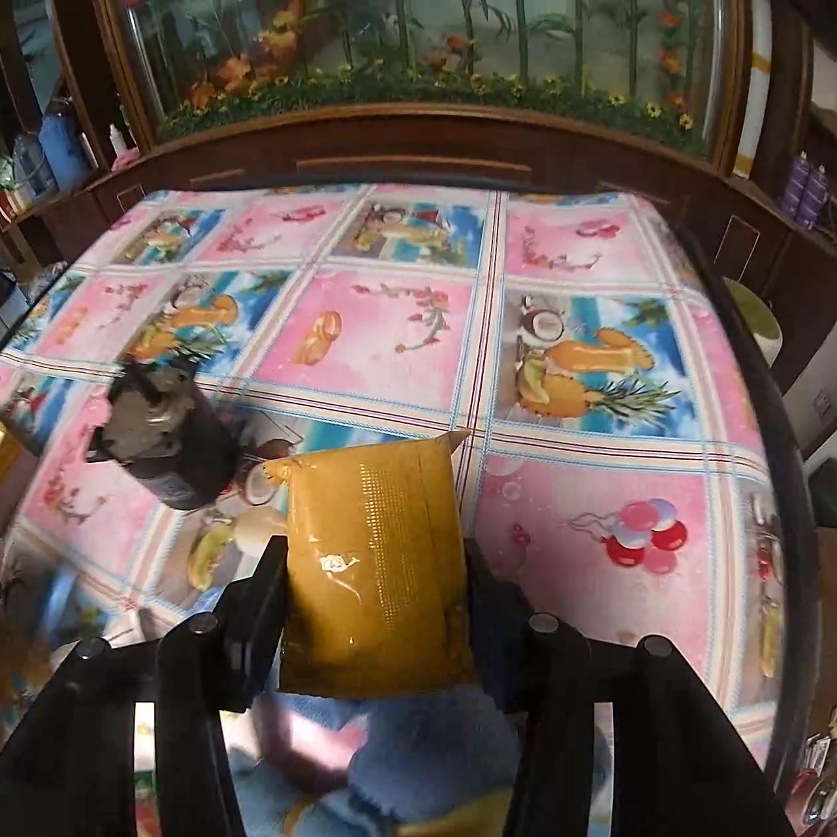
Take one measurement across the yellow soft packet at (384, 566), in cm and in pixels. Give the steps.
True size: about 4.0 cm
Endpoints: (287, 574), (465, 560)
Apparent size = sqrt((465 - 287)^2 + (574 - 560)^2) = 179 px
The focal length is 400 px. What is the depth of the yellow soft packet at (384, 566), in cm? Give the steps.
Depth = focal length * true size / apparent size = 400 * 4.0 / 179 = 8.9 cm
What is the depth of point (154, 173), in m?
1.032
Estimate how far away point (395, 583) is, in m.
0.082
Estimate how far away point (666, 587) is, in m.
0.127
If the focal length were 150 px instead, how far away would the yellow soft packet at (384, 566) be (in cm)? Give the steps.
Depth = focal length * true size / apparent size = 150 * 4.0 / 179 = 3.4 cm
